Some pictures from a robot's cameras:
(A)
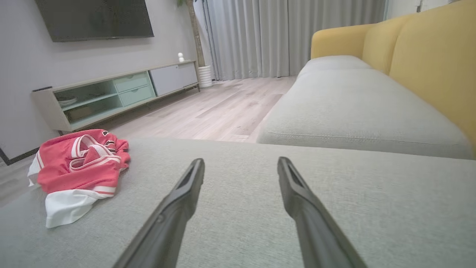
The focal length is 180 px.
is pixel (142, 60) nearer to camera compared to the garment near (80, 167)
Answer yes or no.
no
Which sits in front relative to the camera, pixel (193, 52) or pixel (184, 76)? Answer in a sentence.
Checking pixel (193, 52) against pixel (184, 76), the one with less depth is pixel (184, 76).
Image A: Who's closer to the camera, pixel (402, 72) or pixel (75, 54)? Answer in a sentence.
The nearer to the camera, of pixel (402, 72) and pixel (75, 54), is pixel (402, 72).
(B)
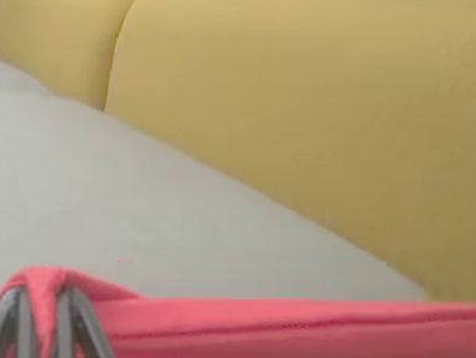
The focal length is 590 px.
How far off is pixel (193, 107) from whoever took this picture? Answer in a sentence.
Pixel (193, 107) is at a depth of 1.23 m.
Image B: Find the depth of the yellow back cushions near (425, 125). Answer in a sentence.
The yellow back cushions near (425, 125) lies at roughly 0.83 m from the camera.
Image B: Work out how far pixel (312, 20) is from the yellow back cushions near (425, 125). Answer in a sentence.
The distance of pixel (312, 20) from the yellow back cushions near (425, 125) is about 0.29 m.
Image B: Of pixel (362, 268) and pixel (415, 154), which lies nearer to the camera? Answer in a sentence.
Comparing pixel (362, 268) with pixel (415, 154), the nearer to the camera is pixel (362, 268).
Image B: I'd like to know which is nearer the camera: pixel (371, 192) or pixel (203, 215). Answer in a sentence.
In the depth comparison of pixel (371, 192) and pixel (203, 215), the closer one is pixel (203, 215).
